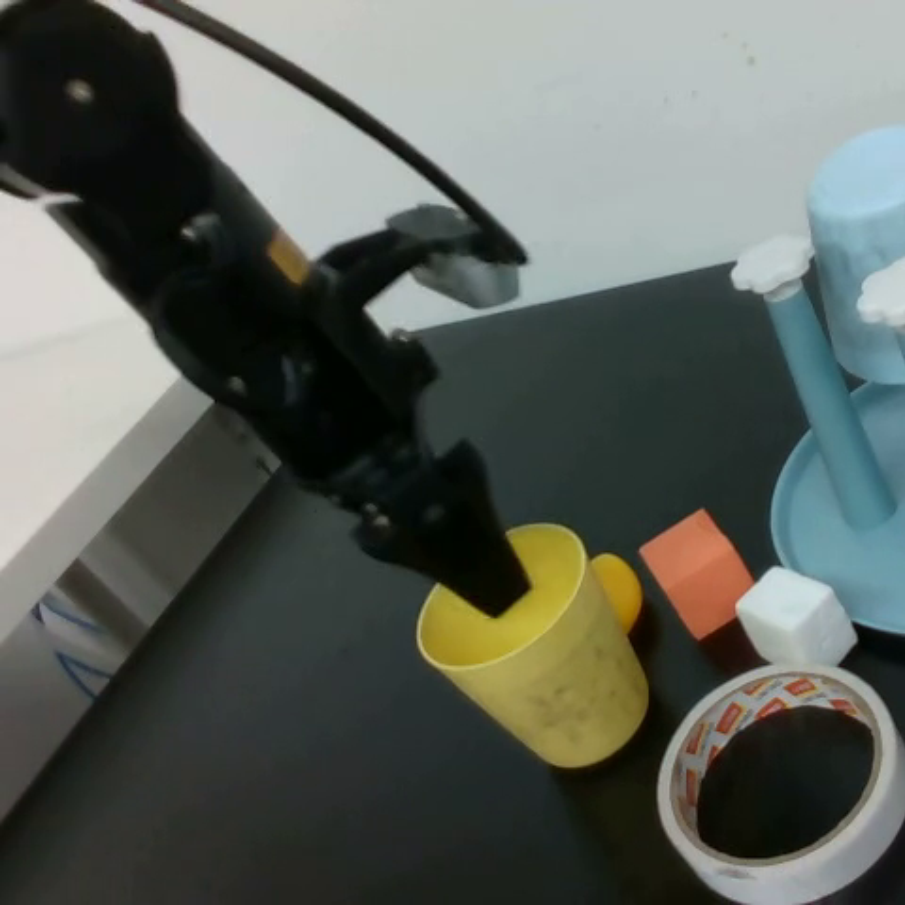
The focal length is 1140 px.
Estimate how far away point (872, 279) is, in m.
0.346
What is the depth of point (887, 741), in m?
0.355
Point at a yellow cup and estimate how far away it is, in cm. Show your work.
Pixel: (551, 668)
Opposite edges: (479, 704), (611, 604)
Apparent size = sqrt((611 - 479)^2 + (704 - 604)^2) = 166 px
True size: about 5.9 cm
Distance = focal length * true size / apparent size = 1140 * 5.9 / 166 = 40.5 cm
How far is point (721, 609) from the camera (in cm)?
44.4
